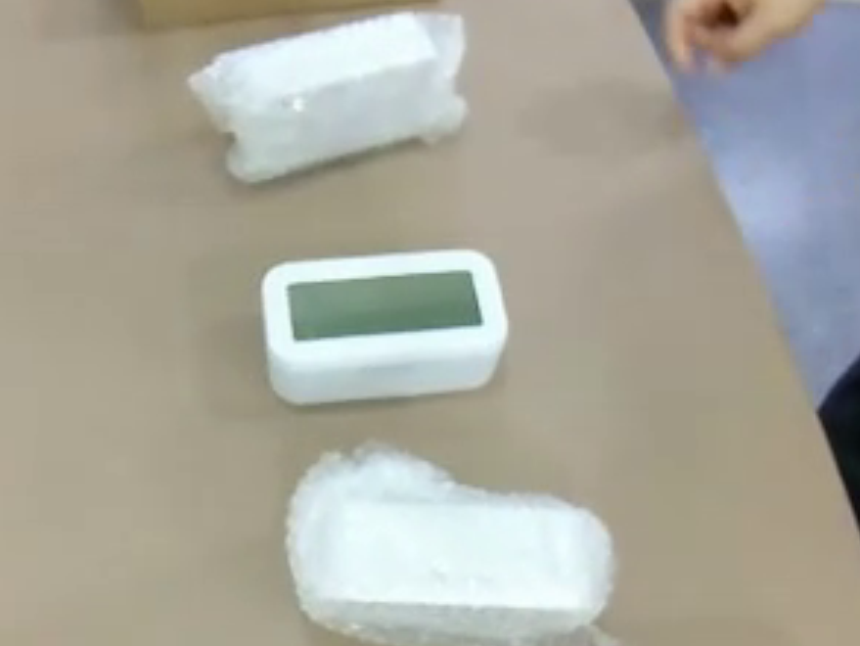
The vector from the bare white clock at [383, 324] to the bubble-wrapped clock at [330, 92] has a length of 164 millimeters.
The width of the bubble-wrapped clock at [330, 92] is 85 millimeters.
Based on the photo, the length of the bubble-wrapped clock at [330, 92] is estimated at 162 millimeters.
